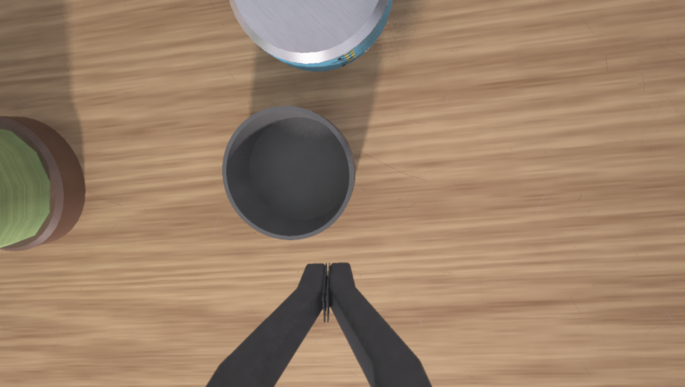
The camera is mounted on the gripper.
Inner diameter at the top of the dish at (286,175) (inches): 2.7
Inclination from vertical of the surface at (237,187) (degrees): 2
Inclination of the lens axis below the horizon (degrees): 78
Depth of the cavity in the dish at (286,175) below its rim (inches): 1.1
